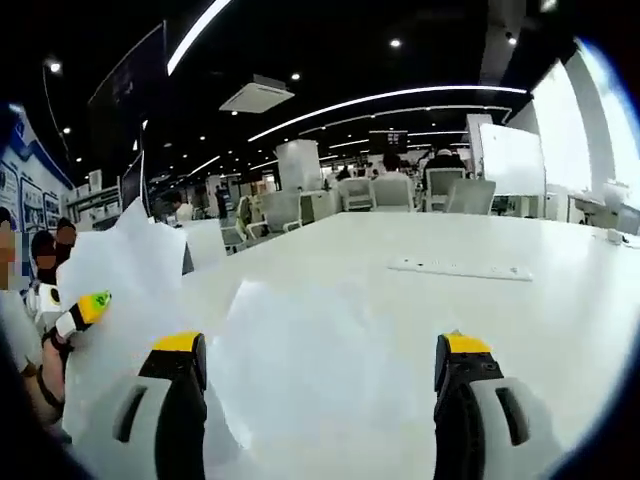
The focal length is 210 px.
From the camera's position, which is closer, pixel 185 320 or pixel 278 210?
pixel 185 320

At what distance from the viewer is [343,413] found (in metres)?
0.129

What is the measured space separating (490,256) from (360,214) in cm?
68.5

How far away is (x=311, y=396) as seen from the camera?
151mm

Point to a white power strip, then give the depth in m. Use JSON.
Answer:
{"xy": [455, 268], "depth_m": 0.334}

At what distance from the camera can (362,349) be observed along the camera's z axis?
20.2 centimetres

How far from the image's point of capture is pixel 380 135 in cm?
253.7

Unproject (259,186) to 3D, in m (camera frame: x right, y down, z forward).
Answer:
(-1.521, -1.409, 4.987)

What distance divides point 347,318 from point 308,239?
425mm

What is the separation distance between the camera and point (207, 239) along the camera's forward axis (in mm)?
1808

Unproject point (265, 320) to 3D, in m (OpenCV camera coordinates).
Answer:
(-0.077, 0.109, 0.275)

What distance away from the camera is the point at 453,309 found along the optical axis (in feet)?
0.754

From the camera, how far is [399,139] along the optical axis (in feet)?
8.471

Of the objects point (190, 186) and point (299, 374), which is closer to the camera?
point (299, 374)

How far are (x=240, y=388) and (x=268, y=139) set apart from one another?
553.4cm

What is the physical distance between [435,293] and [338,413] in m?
0.224

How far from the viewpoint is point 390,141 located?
2596 millimetres

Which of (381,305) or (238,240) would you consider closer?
(381,305)

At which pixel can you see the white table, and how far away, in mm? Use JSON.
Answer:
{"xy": [480, 300], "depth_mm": 228}
